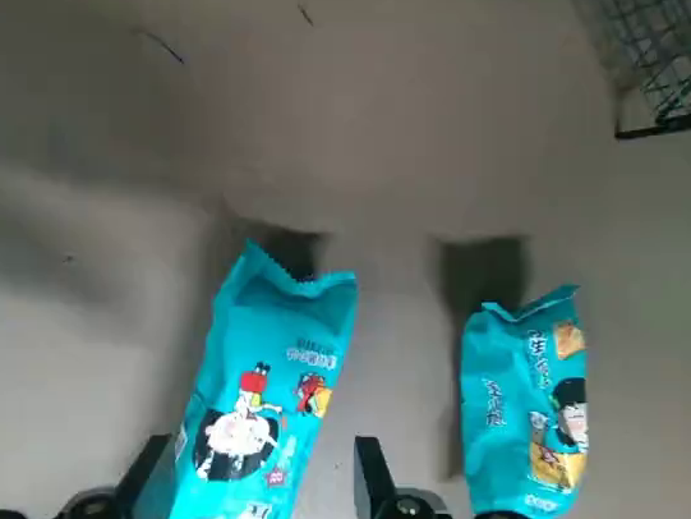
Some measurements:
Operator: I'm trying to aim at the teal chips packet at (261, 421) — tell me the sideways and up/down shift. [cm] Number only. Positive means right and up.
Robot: -0.3, 0.6
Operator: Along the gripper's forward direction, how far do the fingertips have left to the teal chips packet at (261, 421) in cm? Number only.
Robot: 1.2
